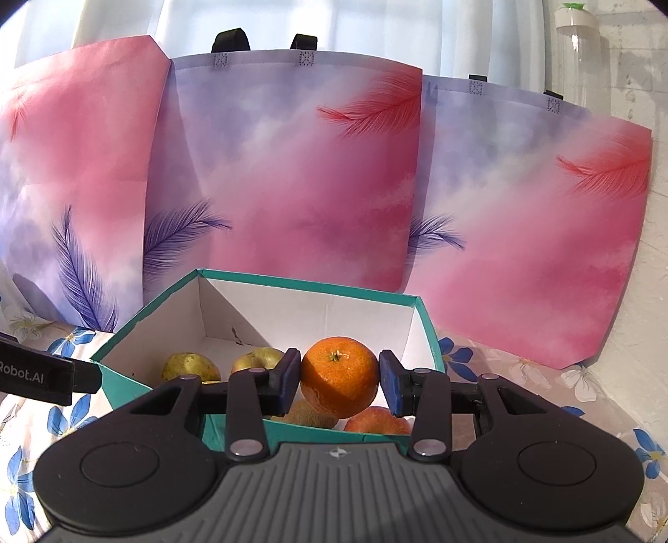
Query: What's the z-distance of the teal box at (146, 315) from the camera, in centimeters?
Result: 27.4 centimeters.
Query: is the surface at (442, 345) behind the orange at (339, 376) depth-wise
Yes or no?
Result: Yes.
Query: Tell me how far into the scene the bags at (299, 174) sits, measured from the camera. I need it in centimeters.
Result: 40.6 centimeters.
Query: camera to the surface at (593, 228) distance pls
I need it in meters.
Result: 0.322 meters.
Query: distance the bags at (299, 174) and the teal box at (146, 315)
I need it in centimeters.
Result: 26.6 centimeters.
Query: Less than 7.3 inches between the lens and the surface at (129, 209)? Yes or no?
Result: No.
